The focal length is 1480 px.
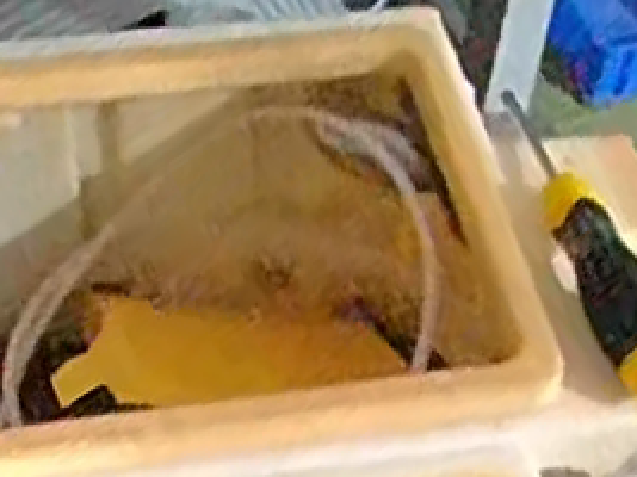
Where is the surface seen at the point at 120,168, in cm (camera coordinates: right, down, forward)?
(-9.5, -3.4, 71.7)

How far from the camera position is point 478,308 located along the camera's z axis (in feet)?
1.819

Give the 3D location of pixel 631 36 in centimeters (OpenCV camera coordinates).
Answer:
(33.0, -21.2, 153.9)

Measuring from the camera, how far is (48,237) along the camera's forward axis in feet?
2.532

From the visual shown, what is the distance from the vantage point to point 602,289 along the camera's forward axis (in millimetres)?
547

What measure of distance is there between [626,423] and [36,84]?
10.96 inches

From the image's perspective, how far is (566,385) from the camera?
524mm

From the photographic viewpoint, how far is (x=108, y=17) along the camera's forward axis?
3.863 feet

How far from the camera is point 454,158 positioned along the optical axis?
586 mm

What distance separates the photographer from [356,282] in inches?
30.04

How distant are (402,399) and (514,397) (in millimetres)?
39

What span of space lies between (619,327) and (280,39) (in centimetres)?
19.8

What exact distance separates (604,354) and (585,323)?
0.015 meters

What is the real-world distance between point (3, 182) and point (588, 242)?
0.950 feet

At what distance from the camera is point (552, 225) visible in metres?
0.574

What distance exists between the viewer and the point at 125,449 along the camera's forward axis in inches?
19.17

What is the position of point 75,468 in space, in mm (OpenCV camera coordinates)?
(-78, 73, 482)

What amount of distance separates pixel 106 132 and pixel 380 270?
15.5cm
